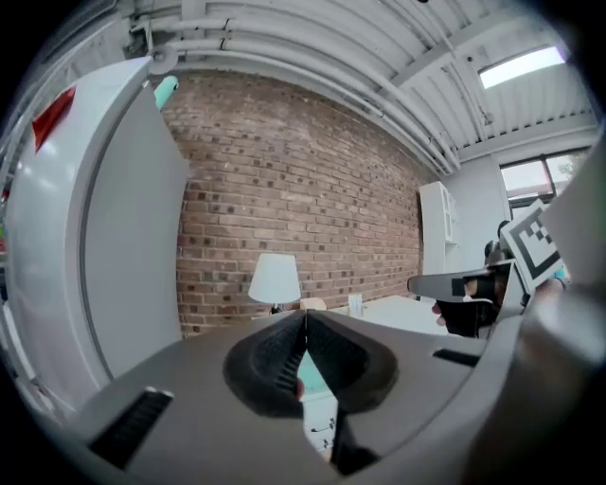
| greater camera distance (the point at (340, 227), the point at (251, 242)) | the point at (340, 227) |
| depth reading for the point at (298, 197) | 813 millimetres |
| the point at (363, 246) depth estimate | 1002 millimetres |
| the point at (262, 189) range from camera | 732 millimetres |
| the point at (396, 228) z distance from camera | 1180 millimetres |
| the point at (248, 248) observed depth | 702 millimetres |
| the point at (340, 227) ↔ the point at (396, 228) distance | 660 millimetres |
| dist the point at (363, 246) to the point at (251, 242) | 763 millimetres |
